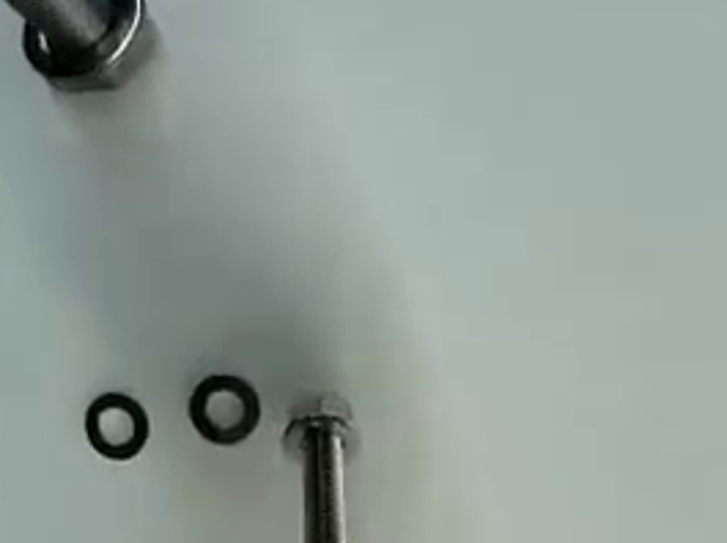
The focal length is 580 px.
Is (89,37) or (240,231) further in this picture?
(240,231)

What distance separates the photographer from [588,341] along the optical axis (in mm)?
171

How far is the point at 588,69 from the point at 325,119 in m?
0.089

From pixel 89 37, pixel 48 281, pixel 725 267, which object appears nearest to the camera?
pixel 89 37

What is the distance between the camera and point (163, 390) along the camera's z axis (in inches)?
6.25

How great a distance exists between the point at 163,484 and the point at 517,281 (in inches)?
4.85

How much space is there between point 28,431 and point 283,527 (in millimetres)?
87

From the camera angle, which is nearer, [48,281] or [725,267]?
[48,281]

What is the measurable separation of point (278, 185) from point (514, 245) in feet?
0.235

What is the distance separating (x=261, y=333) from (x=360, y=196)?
49mm

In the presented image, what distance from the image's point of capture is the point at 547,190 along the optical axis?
0.171m

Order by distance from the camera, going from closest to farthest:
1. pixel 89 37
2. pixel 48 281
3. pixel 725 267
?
pixel 89 37 → pixel 48 281 → pixel 725 267

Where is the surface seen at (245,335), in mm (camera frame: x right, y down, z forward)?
(-34, 18, 161)

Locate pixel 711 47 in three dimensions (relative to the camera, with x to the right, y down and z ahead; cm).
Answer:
(13.4, -8.9, 18.0)

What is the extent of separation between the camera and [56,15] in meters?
0.115

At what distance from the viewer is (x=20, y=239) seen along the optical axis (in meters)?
0.156

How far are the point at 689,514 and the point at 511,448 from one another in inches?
3.25

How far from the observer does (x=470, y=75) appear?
17.0 cm

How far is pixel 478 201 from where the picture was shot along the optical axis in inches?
6.64

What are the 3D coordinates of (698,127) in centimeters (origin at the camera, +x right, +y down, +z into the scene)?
(12.0, -5.4, 17.7)

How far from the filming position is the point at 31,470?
154 millimetres

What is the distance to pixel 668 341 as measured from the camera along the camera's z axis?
174 mm

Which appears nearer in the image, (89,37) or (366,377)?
(89,37)
